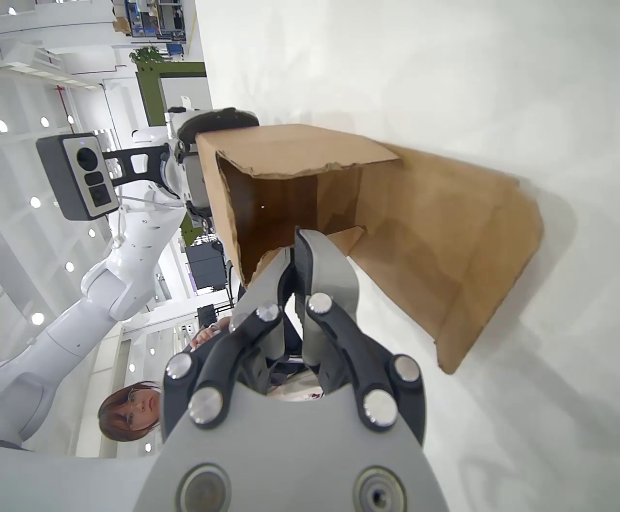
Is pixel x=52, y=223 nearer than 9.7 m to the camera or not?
Yes
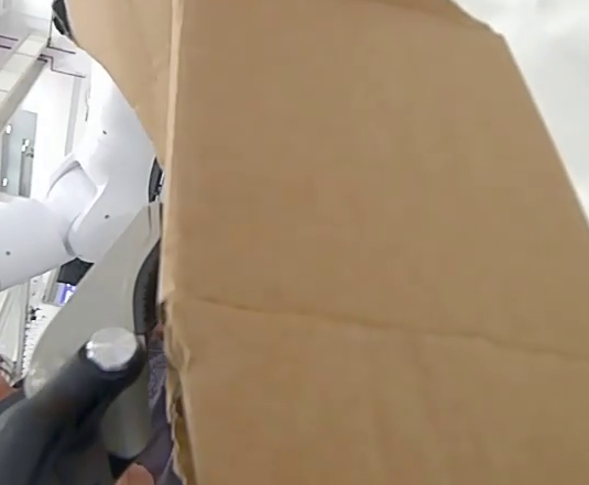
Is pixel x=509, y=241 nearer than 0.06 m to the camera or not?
No
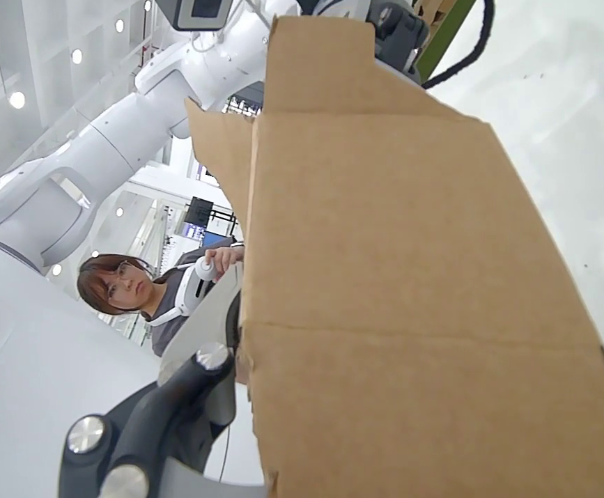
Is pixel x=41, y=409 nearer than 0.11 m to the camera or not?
No
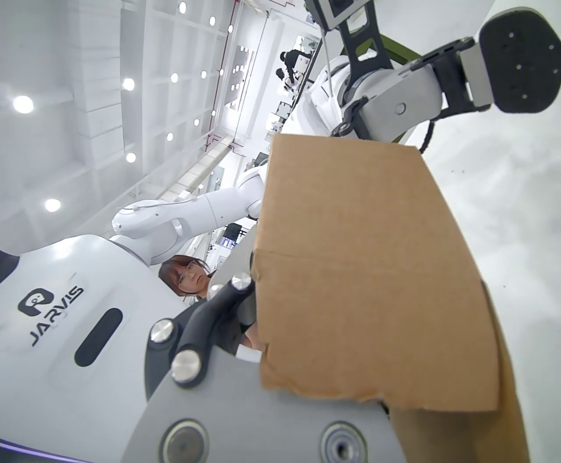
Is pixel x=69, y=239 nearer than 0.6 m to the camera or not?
Yes
